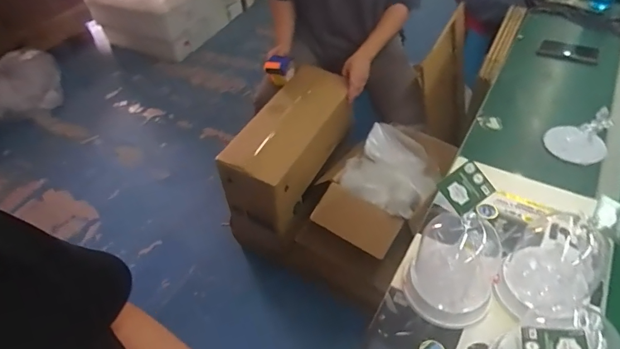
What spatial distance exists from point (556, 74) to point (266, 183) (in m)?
0.879

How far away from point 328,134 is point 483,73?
19.36 inches

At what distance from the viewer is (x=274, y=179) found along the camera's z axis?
3.872 feet

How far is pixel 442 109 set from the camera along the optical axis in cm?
145.0

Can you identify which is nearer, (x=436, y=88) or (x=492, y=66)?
(x=492, y=66)

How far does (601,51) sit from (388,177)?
726 mm

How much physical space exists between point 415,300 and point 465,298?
8.4 cm

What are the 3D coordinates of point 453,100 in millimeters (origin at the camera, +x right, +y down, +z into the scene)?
(505, -261, 1488)

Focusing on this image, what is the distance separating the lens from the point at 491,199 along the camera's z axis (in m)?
0.912

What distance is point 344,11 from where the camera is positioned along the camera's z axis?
1.581 metres

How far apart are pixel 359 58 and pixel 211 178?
95.1cm

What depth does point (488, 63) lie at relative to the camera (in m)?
1.260

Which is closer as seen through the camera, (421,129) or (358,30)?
(421,129)

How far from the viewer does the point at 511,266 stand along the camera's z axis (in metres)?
0.762

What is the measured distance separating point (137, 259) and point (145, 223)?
0.606ft

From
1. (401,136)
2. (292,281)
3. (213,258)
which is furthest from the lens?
(213,258)

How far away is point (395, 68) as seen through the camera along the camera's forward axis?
1.920m

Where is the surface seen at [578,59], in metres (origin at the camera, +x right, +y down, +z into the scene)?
(0.787, -0.338, 1.236)

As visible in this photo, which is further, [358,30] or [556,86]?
[358,30]

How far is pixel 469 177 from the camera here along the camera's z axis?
0.664m

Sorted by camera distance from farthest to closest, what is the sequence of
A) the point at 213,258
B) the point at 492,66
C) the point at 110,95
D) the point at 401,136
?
1. the point at 110,95
2. the point at 213,258
3. the point at 401,136
4. the point at 492,66

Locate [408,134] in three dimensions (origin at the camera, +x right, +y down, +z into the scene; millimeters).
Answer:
(332, -134, 1414)

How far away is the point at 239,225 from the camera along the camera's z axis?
1585mm
